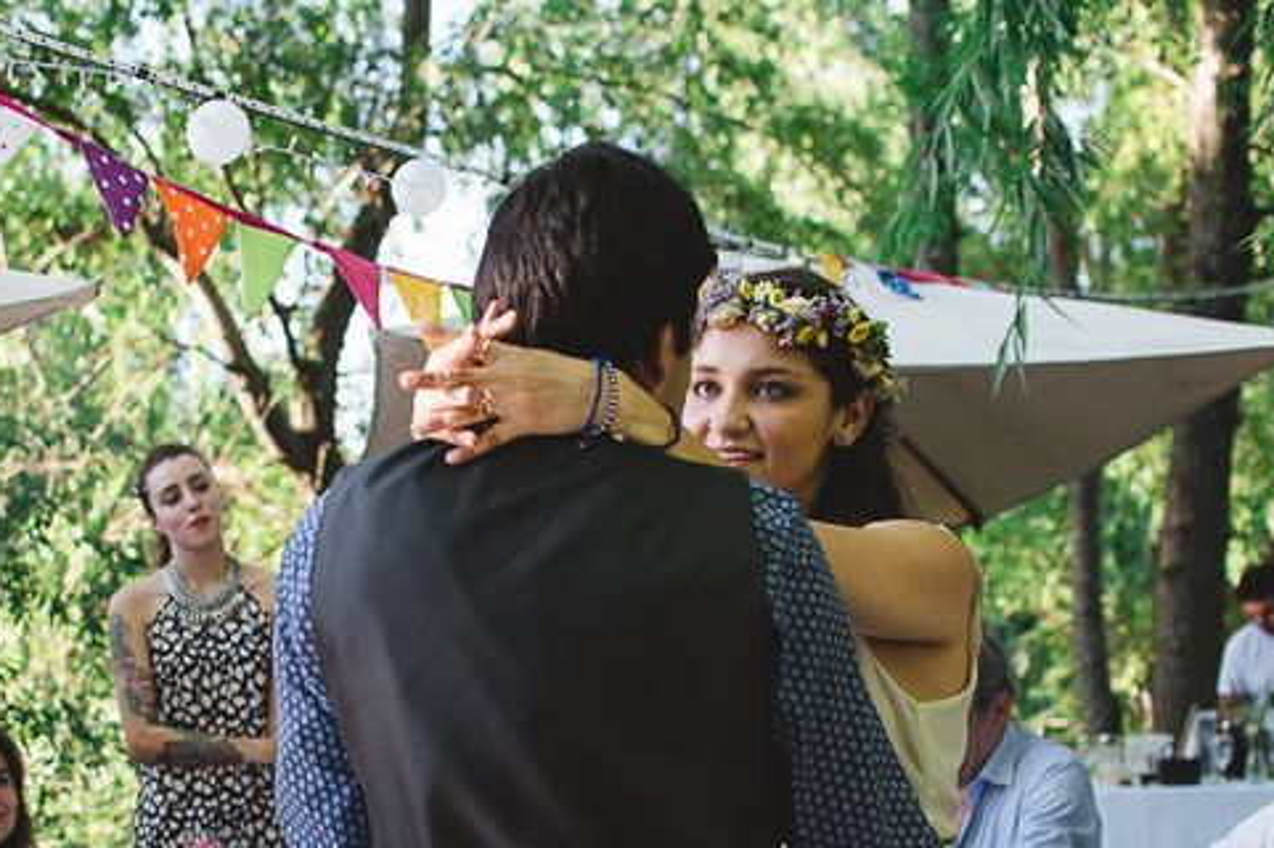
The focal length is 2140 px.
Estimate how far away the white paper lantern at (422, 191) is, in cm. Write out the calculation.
Edges: (419, 157), (419, 218)
Real size: about 15.3 cm
Size in the image = 218 - 157 = 61 px
Distance from the camera = focal length * real size / size in the image = 2140 * 15.3 / 61 = 536.8 cm
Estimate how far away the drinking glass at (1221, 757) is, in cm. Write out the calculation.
Edges: (1224, 728), (1220, 779)
Real size: about 17.9 cm
Size in the image = sqrt((1224 - 1220)^2 + (779 - 728)^2) = 51 px
Distance from the camera = focal length * real size / size in the image = 2140 * 17.9 / 51 = 751.1 cm
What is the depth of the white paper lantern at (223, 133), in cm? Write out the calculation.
Edges: (219, 98), (219, 168)
Real size: about 15.8 cm
Size in the image = 168 - 98 = 70 px
Distance from the camera = focal length * real size / size in the image = 2140 * 15.8 / 70 = 483.0 cm
